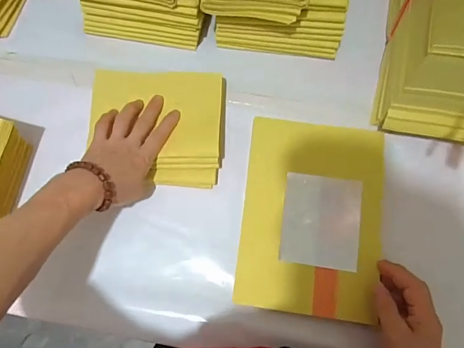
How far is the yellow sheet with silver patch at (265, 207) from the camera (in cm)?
45.1
